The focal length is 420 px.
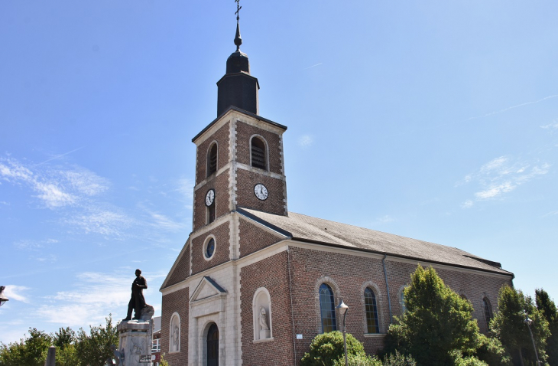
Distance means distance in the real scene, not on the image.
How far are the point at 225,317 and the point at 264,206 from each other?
20.5ft

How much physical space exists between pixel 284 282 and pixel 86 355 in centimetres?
1476

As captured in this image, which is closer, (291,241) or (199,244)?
(291,241)

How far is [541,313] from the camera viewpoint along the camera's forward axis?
25.2 meters

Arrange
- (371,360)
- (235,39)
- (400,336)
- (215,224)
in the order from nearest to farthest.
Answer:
(371,360), (400,336), (215,224), (235,39)

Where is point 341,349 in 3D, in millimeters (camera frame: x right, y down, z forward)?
(2156, 5754, 14461)

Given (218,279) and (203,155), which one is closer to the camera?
(218,279)

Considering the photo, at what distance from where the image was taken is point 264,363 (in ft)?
53.9

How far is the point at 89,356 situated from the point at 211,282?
9.75m

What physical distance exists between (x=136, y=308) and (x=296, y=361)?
594 cm

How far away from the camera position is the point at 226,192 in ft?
71.6

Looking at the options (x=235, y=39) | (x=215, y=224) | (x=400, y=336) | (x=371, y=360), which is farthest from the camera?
(x=235, y=39)

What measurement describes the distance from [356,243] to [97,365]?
1622 centimetres

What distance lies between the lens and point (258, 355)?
1680cm

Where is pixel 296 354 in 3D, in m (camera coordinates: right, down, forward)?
(0.62, 6.20, 15.09)

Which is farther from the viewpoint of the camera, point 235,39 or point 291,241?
point 235,39

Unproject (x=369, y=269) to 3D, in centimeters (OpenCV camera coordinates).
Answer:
(424, 402, 1955)

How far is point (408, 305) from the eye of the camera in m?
16.9

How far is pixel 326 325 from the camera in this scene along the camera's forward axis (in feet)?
54.8

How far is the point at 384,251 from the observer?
68.2ft

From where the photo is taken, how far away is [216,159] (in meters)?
24.2

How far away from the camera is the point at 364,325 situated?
17953 mm

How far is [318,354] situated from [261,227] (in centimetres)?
606
